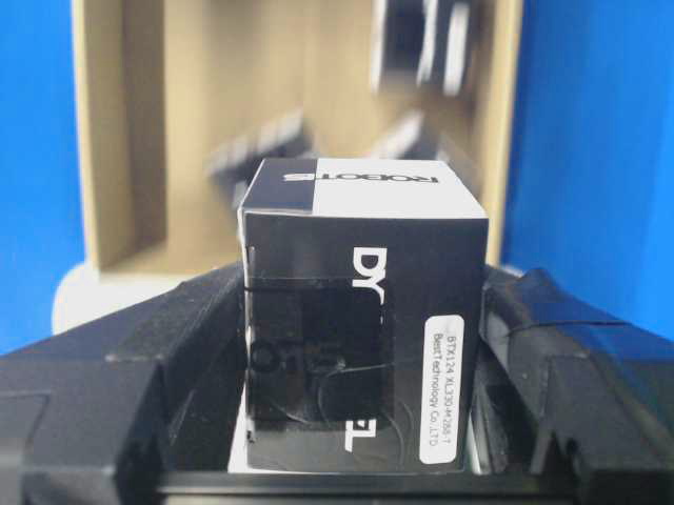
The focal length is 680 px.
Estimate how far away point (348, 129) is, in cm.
41.9
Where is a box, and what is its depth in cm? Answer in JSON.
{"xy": [363, 249], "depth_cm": 11.4}
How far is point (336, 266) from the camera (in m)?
0.116
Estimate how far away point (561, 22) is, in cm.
40.3
